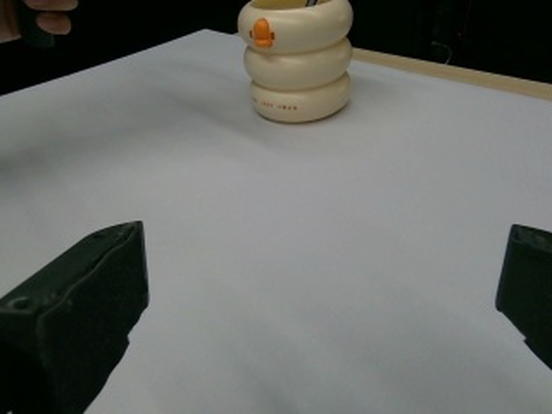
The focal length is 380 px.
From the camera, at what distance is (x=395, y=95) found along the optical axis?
0.384 m

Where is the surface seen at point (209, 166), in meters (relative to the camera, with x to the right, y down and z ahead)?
(-0.056, -0.034, 0.319)

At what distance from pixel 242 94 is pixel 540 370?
0.368m

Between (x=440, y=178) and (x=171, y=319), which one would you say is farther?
(x=440, y=178)

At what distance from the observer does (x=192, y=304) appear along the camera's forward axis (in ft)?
0.691

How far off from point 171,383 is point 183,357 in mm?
13

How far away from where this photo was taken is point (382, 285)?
0.672ft

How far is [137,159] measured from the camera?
0.341 m

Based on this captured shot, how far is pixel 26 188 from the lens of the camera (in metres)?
0.324

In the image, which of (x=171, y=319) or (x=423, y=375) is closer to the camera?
(x=423, y=375)

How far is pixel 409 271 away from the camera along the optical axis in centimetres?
21.0

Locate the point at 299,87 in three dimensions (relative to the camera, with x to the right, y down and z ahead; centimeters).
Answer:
(2.1, -10.6, 33.2)

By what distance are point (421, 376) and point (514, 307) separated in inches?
3.85

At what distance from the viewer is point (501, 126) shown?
1.042 feet

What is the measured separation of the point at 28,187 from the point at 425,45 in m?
1.717

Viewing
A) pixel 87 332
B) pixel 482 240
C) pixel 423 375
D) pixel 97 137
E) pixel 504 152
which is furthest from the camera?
pixel 97 137

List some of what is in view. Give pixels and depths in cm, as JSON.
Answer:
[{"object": "holder", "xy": [299, 66], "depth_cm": 32.0}, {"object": "knob", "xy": [263, 31], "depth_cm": 30.6}]

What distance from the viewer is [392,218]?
24.6 cm
